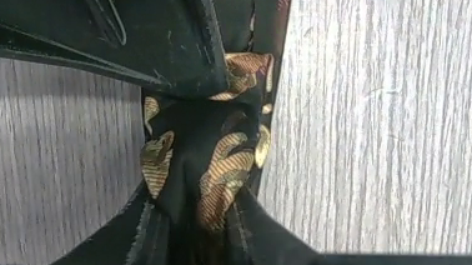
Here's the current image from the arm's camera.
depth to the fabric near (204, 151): 13.1cm
